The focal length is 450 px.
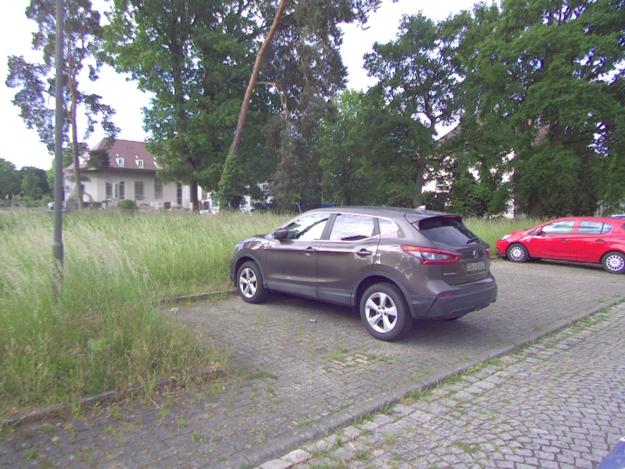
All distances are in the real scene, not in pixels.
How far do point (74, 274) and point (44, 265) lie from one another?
0.50 meters

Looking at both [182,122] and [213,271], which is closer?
[213,271]

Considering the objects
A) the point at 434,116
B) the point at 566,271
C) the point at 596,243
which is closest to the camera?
the point at 566,271

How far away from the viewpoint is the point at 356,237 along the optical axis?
6.05m

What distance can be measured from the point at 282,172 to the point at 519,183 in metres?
25.3

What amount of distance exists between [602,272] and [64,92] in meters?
13.3

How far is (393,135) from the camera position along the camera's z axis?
3877cm

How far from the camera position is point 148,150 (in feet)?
109

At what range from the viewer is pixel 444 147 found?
36.5 m

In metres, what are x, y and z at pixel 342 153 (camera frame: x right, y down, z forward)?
(3.81, -10.25, 59.01)

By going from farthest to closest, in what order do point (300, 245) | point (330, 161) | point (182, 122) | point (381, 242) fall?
1. point (330, 161)
2. point (182, 122)
3. point (300, 245)
4. point (381, 242)

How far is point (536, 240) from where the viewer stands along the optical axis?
14.3m

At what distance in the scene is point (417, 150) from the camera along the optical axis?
36.9 meters

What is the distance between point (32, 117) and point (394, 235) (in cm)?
4533

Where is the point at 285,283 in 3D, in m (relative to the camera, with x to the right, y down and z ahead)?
(-0.42, 0.72, 6.83)

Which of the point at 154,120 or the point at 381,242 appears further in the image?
the point at 154,120

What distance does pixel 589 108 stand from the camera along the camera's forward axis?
119 ft

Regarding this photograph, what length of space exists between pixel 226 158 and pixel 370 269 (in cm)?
2556

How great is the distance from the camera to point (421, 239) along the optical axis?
5375 millimetres

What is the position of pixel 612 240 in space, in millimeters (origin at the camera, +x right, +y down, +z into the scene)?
(8125, 141, 13000)

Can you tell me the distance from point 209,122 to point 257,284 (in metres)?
26.1

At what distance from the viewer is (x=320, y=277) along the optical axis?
249 inches

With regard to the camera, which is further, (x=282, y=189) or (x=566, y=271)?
(x=282, y=189)
